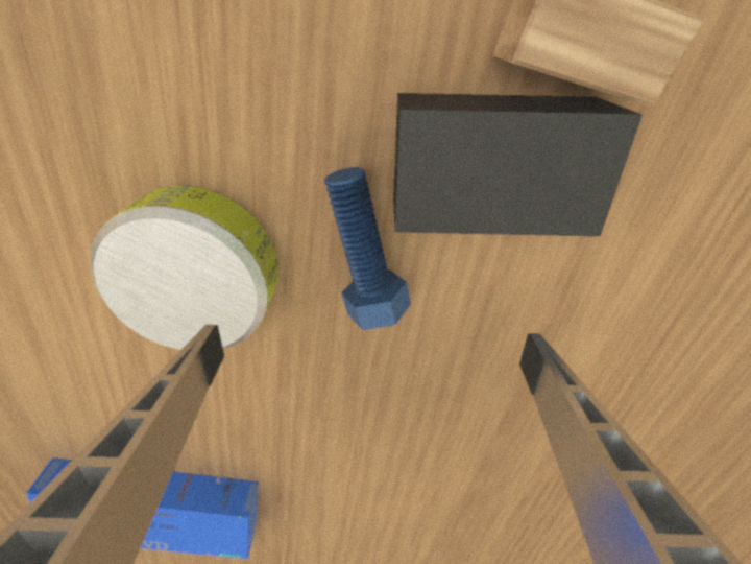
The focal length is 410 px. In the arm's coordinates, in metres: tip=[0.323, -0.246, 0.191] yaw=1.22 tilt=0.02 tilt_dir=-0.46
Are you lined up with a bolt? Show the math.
Bolt: pixel (364, 254)
Spot straight below the gripper: (376, 228)
Gap right in the picture: about -0.005 m
Gap up in the picture: about -0.002 m
Picture right, in the arm's axes = (cos(yaw), sin(yaw)) = (cos(1.22), sin(1.22)) = (0.344, 0.939)
Picture up, in the arm's axes = (-sin(yaw), cos(yaw)) = (-0.939, 0.344)
Move = gap right * picture right + gap up * picture up = -0.005 * (0.344, 0.939) + (-0.002) * (-0.939, 0.344) = (0.000, -0.005) m
Target = tip + move = (0.323, -0.246) + (0.000, -0.005) = (0.323, -0.251) m
Distance to move = sqrt(0.000^2 + (-0.005)^2) = 0.005 m
Lined up (within 0.02 m)? 0.005 < 0.02, so yes
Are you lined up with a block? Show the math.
Block: pixel (508, 163)
Spot straight below the gripper: (376, 228)
Gap right in the picture: about 0.051 m
Gap up in the picture: about 0.049 m
Picture right, in the arm's axes = (cos(yaw), sin(yaw)) = (cos(1.22), sin(1.22)) = (0.344, 0.939)
Picture up, in the arm's axes = (-sin(yaw), cos(yaw)) = (-0.939, 0.344)
Move = gap right * picture right + gap up * picture up = 0.051 * (0.344, 0.939) + 0.049 * (-0.939, 0.344) = (-0.028, 0.065) m
Target = tip + move = (0.323, -0.246) + (-0.028, 0.065) = (0.295, -0.181) m
Distance to move = sqrt((-0.028)^2 + 0.065^2) = 0.071 m
Lined up (within 0.02 m)? 0.071 >= 0.02, so no
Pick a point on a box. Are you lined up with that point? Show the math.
Box: pixel (192, 513)
Spot straight below the gripper: (376, 228)
Gap right in the picture: about -0.135 m
Gap up in the picture: about -0.230 m
Picture right, in the arm's axes = (cos(yaw), sin(yaw)) = (cos(1.22), sin(1.22)) = (0.344, 0.939)
Picture up, in the arm's axes = (-sin(yaw), cos(yaw)) = (-0.939, 0.344)
Move = gap right * picture right + gap up * picture up = -0.135 * (0.344, 0.939) + (-0.230) * (-0.939, 0.344) = (0.170, -0.206) m
Target = tip + move = (0.323, -0.246) + (0.170, -0.206) = (0.493, -0.452) m
Distance to move = sqrt(0.170^2 + (-0.206)^2) = 0.267 m
Lined up (within 0.02 m)? 0.267 >= 0.02, so no
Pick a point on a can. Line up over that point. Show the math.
Can: pixel (185, 266)
Spot straight below the gripper: (376, 228)
Gap right in the picture: about -0.088 m
Gap up in the picture: about -0.006 m
Picture right, in the arm's axes = (cos(yaw), sin(yaw)) = (cos(1.22), sin(1.22)) = (0.344, 0.939)
Picture up, in the arm's axes = (-sin(yaw), cos(yaw)) = (-0.939, 0.344)
Move = gap right * picture right + gap up * picture up = -0.088 * (0.344, 0.939) + (-0.006) * (-0.939, 0.344) = (-0.025, -0.085) m
Target = tip + move = (0.323, -0.246) + (-0.025, -0.085) = (0.298, -0.331) m
Distance to move = sqrt((-0.025)^2 + (-0.085)^2) = 0.089 m
Already lined up (within 0.02 m)? 0.089 >= 0.02, so no
